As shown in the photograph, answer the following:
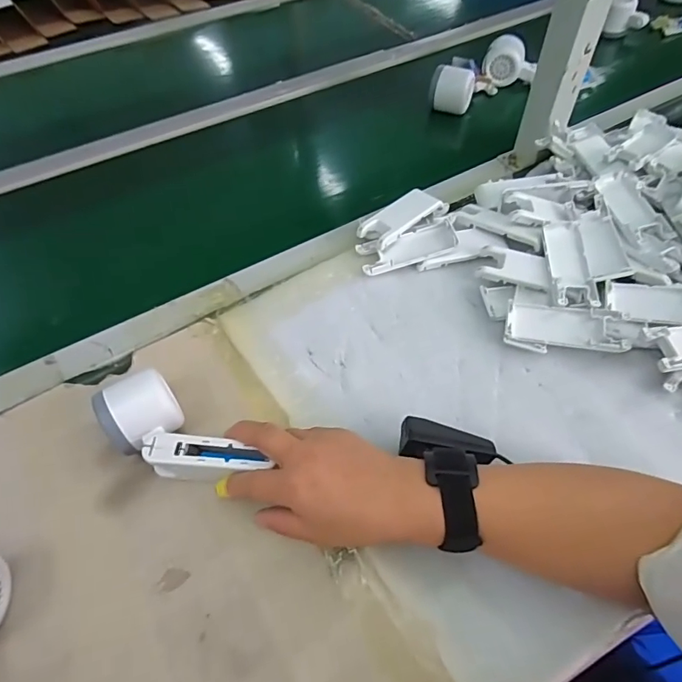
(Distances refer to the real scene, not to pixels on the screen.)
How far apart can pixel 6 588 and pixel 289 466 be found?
0.735ft

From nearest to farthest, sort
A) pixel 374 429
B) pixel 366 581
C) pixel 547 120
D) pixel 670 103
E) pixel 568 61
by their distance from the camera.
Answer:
pixel 366 581 < pixel 374 429 < pixel 568 61 < pixel 547 120 < pixel 670 103

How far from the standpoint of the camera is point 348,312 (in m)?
0.481

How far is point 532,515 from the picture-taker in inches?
12.99

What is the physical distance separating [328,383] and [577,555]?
233 millimetres

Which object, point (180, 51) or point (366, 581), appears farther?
point (180, 51)

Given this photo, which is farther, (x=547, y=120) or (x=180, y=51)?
(x=180, y=51)

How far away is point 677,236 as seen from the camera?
47.0cm

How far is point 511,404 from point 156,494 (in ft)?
1.019

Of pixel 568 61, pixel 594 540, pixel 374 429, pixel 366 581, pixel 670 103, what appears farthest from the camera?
pixel 670 103

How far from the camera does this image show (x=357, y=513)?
1.022ft

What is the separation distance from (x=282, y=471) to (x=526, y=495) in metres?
0.173

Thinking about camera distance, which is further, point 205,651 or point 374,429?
point 374,429

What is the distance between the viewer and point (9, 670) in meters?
0.314

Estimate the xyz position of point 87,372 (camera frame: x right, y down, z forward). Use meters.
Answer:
(-0.239, 0.029, 0.447)

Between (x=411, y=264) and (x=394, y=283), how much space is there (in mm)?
27

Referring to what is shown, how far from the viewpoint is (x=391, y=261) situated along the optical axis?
19.51 inches

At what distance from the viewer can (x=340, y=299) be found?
0.488 meters

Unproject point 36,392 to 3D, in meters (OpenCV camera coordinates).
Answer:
(-0.278, 0.047, 0.434)

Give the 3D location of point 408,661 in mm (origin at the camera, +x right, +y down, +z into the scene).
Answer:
(45, 214, 318)

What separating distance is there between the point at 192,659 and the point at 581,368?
0.389 metres

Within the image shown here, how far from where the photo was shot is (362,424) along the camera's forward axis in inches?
16.35

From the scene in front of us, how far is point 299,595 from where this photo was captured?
34.1 centimetres
